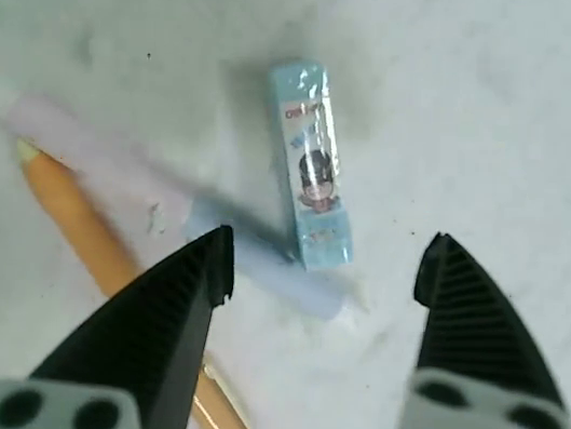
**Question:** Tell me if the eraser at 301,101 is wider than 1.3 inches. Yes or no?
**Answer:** no

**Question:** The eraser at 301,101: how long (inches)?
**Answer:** 2.4 inches

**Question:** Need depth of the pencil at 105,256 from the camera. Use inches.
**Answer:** 5.9 inches

